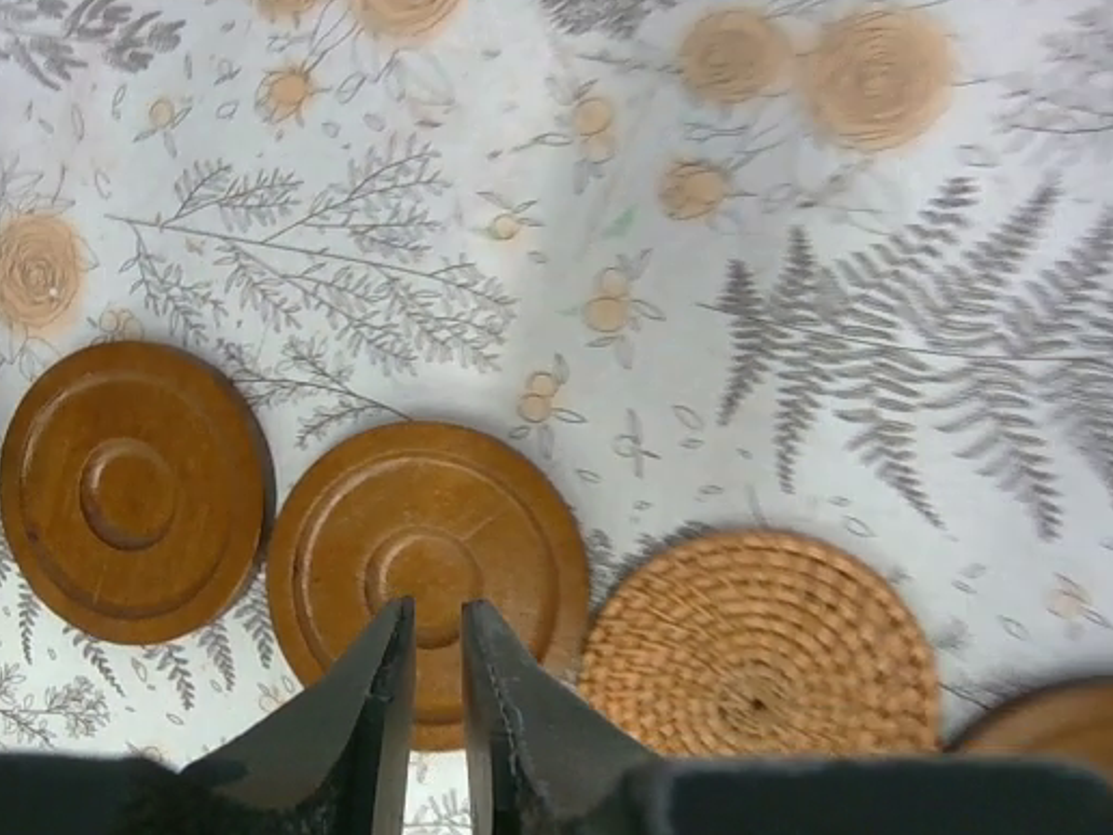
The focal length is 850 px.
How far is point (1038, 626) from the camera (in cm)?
24.1
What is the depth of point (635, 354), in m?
0.26
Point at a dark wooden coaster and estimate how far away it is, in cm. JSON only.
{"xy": [134, 475], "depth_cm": 30.4}
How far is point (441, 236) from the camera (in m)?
0.27
